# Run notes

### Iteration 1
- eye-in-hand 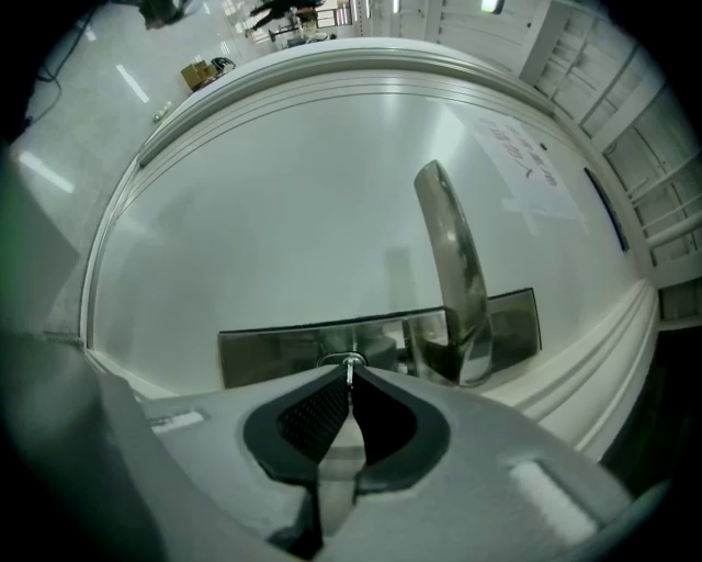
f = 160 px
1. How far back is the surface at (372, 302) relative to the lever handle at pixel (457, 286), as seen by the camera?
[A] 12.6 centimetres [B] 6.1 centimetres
[B] 6.1 centimetres
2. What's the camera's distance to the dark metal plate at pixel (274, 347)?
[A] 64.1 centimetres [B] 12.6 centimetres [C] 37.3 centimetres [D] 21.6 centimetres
[B] 12.6 centimetres

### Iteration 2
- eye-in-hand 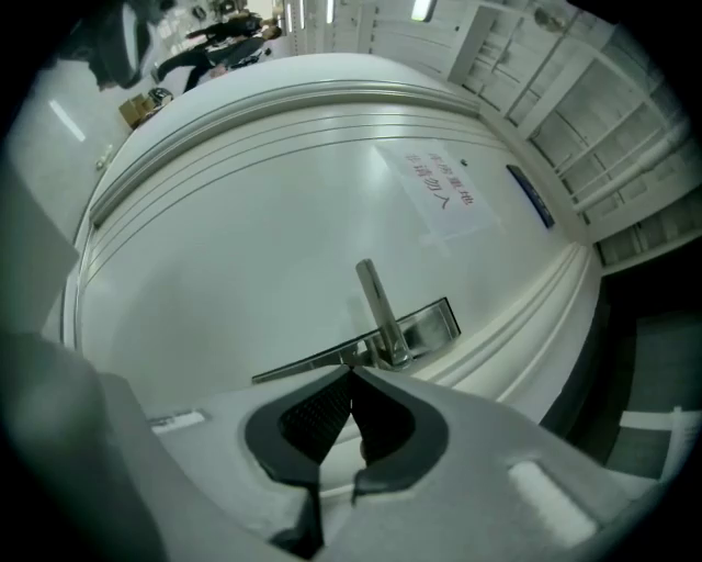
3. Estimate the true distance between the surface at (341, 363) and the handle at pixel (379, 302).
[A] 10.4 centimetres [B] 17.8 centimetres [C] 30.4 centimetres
[A] 10.4 centimetres
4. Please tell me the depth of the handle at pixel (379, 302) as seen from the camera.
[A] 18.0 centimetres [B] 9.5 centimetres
[A] 18.0 centimetres
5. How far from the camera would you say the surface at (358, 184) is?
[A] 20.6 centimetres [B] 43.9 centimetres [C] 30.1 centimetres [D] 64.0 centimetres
[C] 30.1 centimetres
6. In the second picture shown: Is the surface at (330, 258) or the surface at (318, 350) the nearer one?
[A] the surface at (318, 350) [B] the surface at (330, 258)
[A] the surface at (318, 350)
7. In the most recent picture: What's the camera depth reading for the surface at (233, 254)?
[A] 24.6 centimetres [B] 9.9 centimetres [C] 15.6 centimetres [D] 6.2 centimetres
[A] 24.6 centimetres
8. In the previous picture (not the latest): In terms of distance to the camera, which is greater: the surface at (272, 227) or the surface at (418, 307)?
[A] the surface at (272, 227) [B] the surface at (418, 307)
[A] the surface at (272, 227)
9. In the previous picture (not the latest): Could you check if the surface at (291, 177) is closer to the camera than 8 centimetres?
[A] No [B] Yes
[A] No
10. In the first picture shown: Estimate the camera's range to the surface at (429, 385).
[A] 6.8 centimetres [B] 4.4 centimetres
[A] 6.8 centimetres
